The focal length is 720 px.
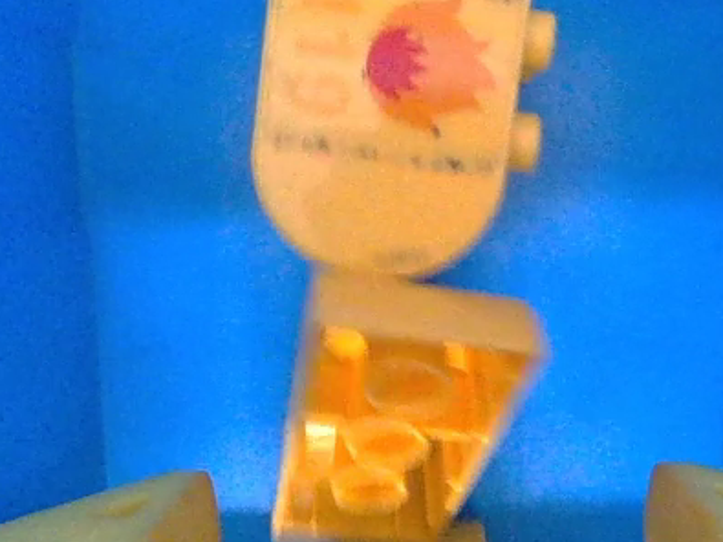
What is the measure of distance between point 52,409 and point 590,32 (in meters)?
0.12

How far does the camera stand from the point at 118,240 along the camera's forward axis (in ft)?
0.47

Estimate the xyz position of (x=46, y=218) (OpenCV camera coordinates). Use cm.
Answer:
(-5.5, -0.9, 12.9)

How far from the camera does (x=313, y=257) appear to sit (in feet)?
0.36

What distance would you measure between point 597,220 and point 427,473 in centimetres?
5.7

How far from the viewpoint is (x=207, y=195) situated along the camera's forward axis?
0.14 meters

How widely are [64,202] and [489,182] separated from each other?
79mm

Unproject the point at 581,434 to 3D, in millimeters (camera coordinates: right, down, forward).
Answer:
(45, 33, 143)

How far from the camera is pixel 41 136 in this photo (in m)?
0.13

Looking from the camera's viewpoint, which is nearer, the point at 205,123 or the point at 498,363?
the point at 498,363

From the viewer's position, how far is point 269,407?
0.483ft

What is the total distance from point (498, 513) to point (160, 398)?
0.07m

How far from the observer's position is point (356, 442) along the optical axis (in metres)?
0.12

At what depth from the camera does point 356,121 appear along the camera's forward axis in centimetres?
10.5

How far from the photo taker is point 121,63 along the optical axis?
138 mm

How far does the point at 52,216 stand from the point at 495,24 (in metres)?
0.08

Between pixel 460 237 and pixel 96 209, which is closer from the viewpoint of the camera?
pixel 460 237

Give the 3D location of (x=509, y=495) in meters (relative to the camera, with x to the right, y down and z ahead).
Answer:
(0.030, 0.046, 0.147)

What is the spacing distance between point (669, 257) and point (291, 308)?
75mm

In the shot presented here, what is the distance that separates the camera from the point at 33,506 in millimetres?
127

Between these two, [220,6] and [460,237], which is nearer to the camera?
[460,237]
